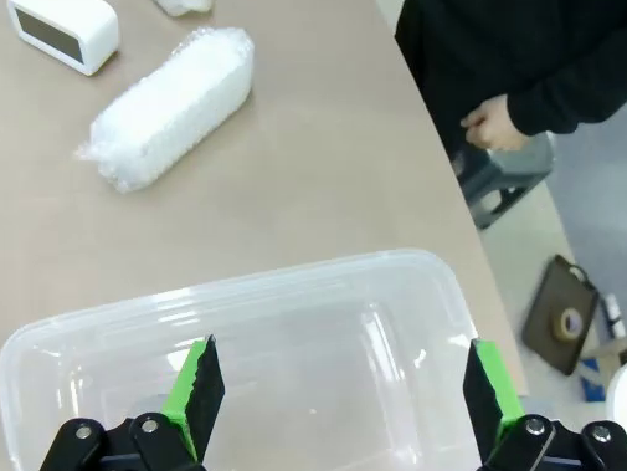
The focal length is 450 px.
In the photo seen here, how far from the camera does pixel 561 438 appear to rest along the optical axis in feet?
0.283

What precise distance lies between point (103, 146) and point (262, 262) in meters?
0.168

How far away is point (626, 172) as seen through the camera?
1842mm

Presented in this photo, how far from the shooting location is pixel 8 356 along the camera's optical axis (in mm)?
235

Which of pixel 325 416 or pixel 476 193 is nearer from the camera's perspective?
pixel 325 416

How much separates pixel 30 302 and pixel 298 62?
36.5 centimetres

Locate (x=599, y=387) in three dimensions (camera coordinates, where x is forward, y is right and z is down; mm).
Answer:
(1323, 1018, 552)

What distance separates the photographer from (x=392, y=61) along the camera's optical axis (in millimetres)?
501

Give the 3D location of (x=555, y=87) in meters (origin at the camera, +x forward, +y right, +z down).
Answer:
(0.515, 0.321, -0.194)

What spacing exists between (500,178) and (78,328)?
1074 millimetres

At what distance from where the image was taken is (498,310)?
1.421 feet

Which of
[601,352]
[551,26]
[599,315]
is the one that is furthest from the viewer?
[599,315]

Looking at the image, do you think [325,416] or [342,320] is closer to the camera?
[325,416]

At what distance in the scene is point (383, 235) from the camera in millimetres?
429

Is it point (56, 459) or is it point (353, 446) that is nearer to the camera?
point (56, 459)

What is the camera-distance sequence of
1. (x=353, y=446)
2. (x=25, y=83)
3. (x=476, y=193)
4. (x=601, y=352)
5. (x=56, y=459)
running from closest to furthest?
(x=56, y=459) → (x=353, y=446) → (x=25, y=83) → (x=476, y=193) → (x=601, y=352)

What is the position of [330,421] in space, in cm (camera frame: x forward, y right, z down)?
(36.5, 1.5, 16.0)

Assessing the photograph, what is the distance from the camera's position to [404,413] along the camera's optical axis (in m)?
0.380

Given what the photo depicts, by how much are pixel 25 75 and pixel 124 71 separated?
118mm

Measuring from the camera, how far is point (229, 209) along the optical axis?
1.327 feet

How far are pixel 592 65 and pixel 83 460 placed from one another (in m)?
0.619

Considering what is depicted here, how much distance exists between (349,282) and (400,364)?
11.6 cm

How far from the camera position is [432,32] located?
23.40 inches
